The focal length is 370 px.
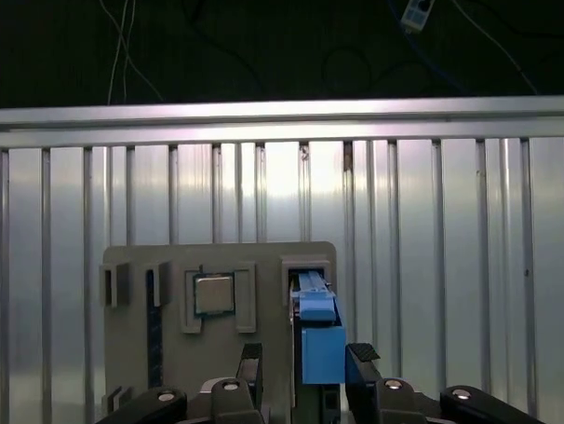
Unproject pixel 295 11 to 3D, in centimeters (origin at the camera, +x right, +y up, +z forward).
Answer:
(4.2, 62.8, 116.1)

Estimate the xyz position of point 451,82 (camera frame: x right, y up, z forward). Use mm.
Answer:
(534, 407, 1159)

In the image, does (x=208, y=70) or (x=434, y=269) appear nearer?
(x=434, y=269)

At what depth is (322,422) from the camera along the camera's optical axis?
175 millimetres

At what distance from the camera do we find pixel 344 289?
33.1 cm

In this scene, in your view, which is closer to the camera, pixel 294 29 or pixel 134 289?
pixel 134 289

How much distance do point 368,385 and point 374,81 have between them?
116.6cm

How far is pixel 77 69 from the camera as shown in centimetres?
118.4

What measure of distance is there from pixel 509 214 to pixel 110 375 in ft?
1.272

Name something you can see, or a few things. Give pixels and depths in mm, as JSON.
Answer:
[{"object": "grey holder", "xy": [264, 268], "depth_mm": 324}]

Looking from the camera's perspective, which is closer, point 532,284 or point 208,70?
point 532,284

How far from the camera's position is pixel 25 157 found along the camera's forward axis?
1.120 ft

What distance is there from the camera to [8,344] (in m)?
0.336

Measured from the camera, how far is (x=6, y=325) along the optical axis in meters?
0.337

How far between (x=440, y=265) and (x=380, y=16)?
107.0 cm

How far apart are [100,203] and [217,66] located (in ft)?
3.086

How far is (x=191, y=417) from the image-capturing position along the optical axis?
104 millimetres

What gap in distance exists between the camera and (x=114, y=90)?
1176 millimetres
